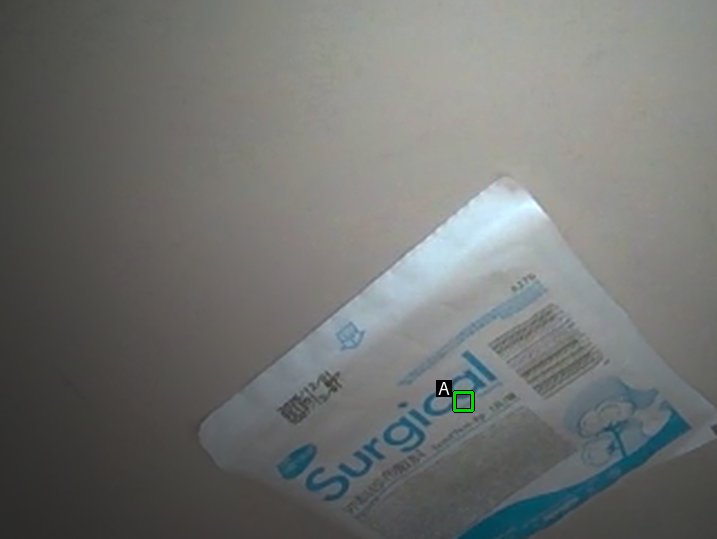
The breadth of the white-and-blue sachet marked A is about 9.2 cm.
